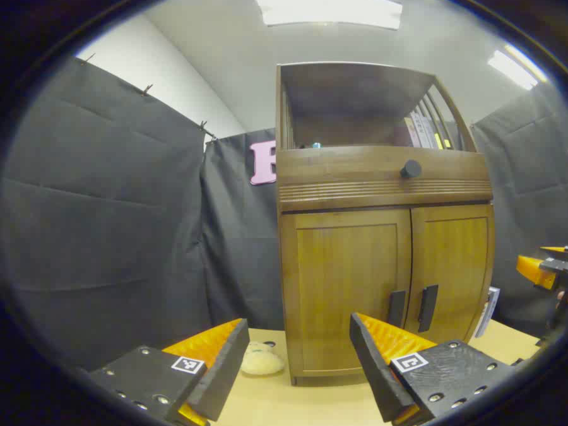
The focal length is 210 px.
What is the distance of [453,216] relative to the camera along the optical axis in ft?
0.881

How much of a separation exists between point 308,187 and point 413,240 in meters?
0.218

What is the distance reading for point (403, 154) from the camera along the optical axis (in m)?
0.316

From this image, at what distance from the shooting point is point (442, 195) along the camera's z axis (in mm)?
282

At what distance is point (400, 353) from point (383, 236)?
0.283m

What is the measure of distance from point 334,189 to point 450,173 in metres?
0.240

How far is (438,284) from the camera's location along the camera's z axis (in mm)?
265

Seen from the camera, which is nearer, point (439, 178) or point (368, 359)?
point (368, 359)

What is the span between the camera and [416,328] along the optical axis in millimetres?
267

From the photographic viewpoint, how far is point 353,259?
330 millimetres

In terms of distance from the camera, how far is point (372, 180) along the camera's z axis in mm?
328

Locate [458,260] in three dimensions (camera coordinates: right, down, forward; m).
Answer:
(0.315, 0.098, 0.254)

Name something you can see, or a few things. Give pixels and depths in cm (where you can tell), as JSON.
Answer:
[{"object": "round dark knob", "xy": [410, 168], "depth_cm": 29.3}, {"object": "shoe cabinet", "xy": [384, 238], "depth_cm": 31.8}, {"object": "desk", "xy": [299, 408]}]

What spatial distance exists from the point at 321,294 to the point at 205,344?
0.951 ft

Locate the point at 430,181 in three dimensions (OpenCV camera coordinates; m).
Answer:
(0.265, -0.067, 0.294)

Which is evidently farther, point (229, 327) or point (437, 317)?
point (437, 317)

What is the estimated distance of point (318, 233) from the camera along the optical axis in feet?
1.145

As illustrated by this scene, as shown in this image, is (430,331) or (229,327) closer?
(229,327)
